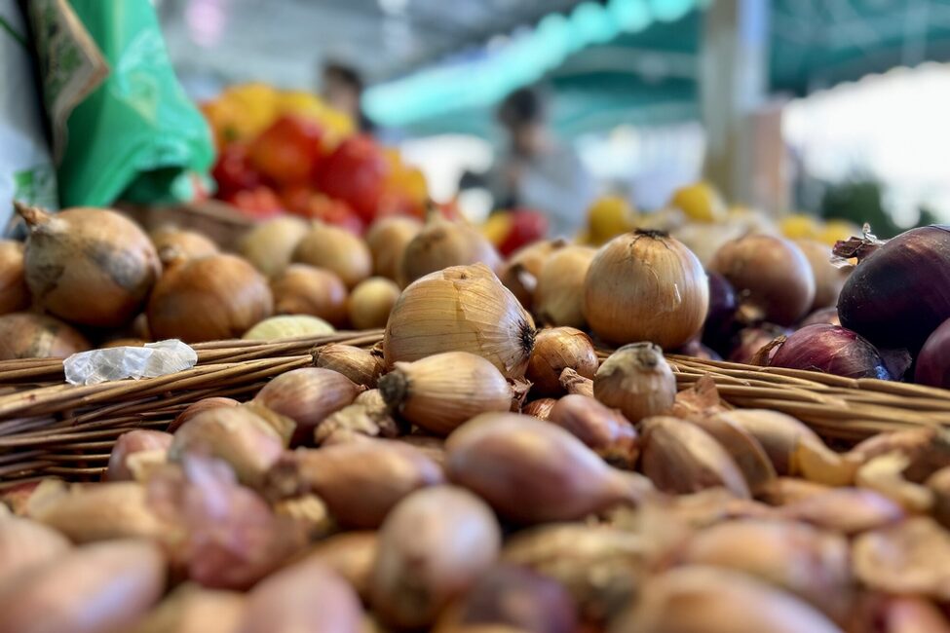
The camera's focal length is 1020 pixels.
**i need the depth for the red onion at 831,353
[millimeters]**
Roughly 594 millimeters.

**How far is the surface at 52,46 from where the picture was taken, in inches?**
Roughly 32.6 inches from the viewpoint.

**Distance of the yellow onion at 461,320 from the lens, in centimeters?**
57.6 centimeters.

